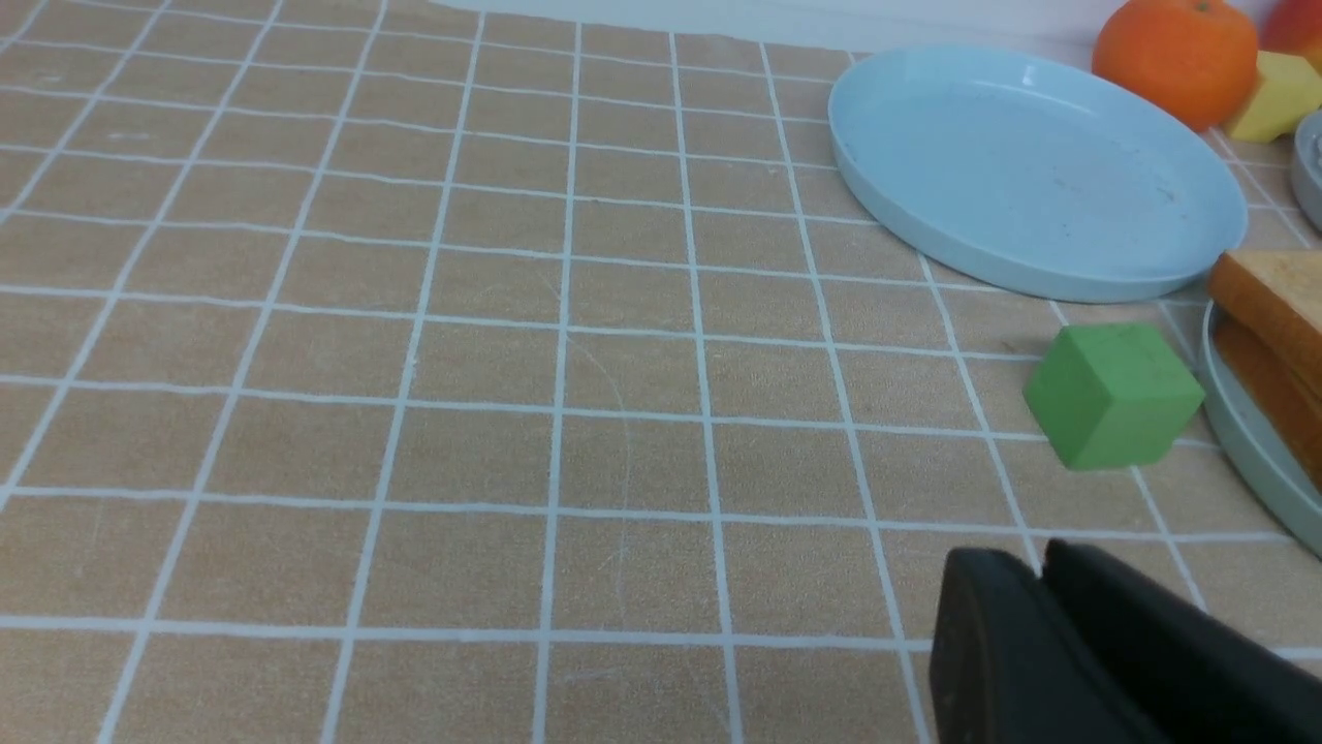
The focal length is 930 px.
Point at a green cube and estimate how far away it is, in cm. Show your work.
Position in the image: (1113, 396)
Opposite edges: (1058, 332), (1160, 459)
Size in the image = √((1160 - 1058)² + (459 - 332)²) = 163 px
Physical size ≈ 5.4 cm
Distance = focal length · physical size / size in the image = 930 · 5.4 / 163 = 30.8 cm
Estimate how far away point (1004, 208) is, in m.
0.41
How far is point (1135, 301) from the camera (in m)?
0.38
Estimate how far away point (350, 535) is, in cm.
25.0
